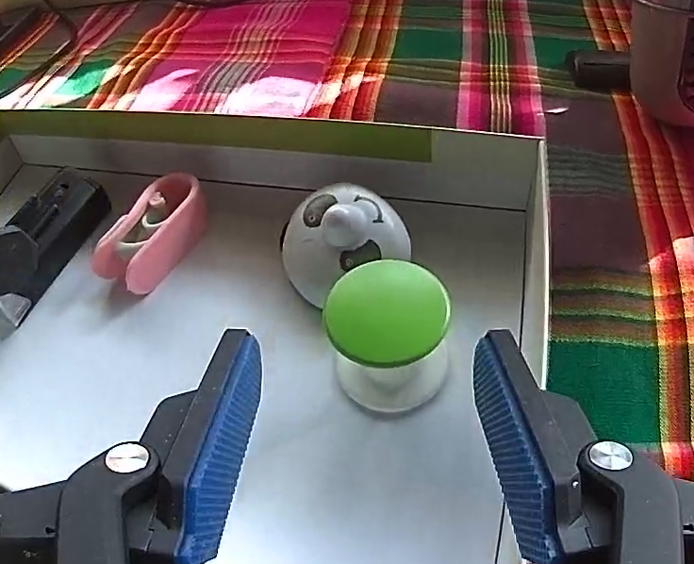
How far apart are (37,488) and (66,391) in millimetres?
110

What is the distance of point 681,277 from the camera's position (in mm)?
179

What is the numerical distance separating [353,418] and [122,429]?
7.2cm

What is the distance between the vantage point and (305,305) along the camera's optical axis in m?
0.192

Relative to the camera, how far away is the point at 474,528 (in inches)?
5.58

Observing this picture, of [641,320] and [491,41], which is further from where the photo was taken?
[491,41]

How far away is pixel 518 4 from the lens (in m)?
0.309

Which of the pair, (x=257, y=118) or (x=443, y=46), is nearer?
(x=257, y=118)

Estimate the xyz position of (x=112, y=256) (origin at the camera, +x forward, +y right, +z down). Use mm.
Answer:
(196, -84, -7)

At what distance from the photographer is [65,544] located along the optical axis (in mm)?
63

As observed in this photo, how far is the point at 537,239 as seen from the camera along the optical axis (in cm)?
16.7

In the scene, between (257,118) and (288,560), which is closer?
(288,560)

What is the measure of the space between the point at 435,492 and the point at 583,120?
177 millimetres

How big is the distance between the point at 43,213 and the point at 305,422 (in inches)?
4.97

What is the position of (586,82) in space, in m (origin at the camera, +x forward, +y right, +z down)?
(0.253, 0.117, -0.095)

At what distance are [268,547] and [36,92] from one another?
11.47 inches

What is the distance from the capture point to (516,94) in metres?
0.253

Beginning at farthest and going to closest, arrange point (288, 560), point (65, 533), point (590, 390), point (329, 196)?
1. point (329, 196)
2. point (590, 390)
3. point (288, 560)
4. point (65, 533)

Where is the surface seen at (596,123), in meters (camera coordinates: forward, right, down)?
(0.236, 0.112, -0.069)

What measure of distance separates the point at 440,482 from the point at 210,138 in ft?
0.480

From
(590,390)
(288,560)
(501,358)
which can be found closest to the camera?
(501,358)

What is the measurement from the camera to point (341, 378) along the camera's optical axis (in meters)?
0.171

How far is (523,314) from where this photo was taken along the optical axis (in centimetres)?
17.7
